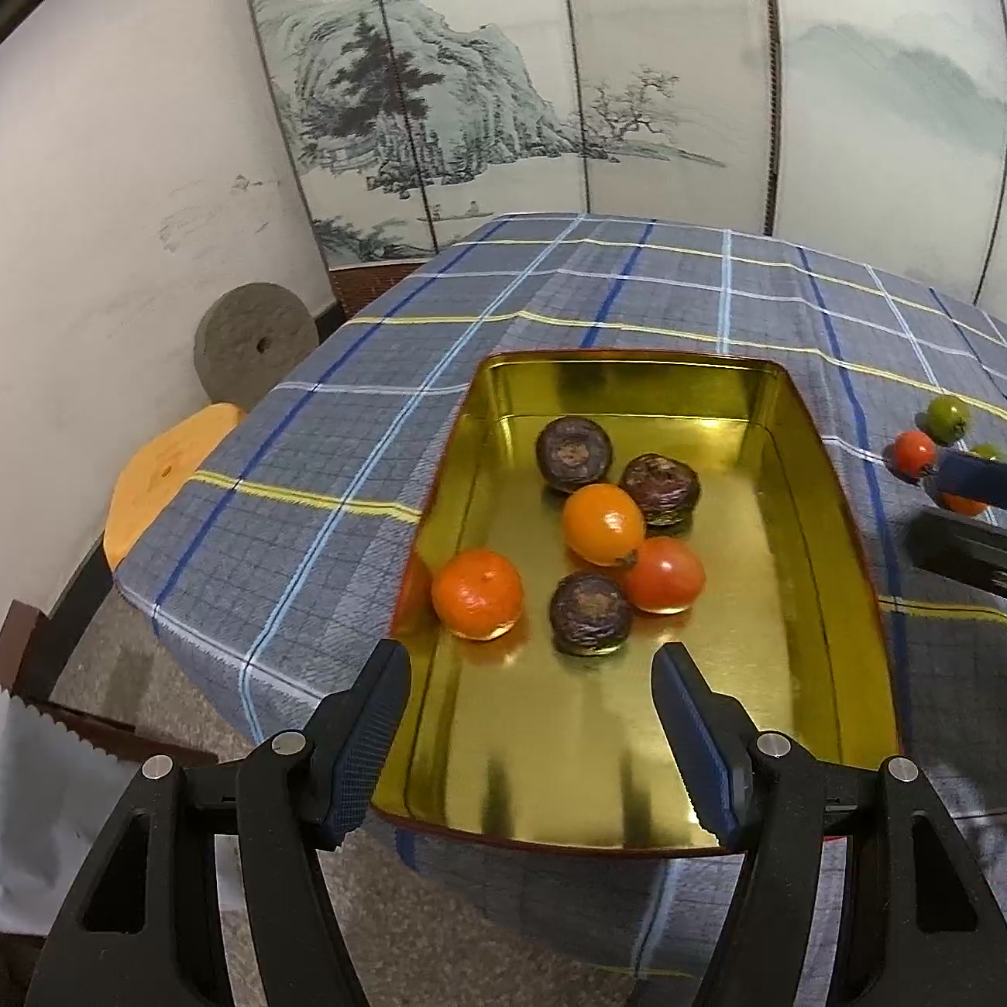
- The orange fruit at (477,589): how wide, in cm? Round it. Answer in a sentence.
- The width across the orange fruit at (477,589) works out to 4 cm.
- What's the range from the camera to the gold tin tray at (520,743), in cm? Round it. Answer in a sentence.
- The distance from the camera to the gold tin tray at (520,743) is 17 cm.
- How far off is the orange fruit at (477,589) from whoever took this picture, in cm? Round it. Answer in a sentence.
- The estimated depth of the orange fruit at (477,589) from the camera is 18 cm.
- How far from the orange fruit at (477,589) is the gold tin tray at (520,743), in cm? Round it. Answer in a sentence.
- The direct distance between the gold tin tray at (520,743) and the orange fruit at (477,589) works out to 6 cm.
